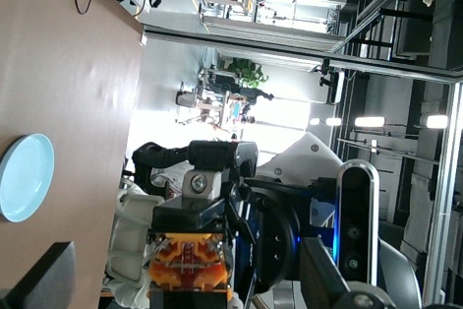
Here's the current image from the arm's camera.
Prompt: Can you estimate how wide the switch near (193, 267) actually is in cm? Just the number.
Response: 4.2

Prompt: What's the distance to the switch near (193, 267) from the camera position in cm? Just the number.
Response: 20.8

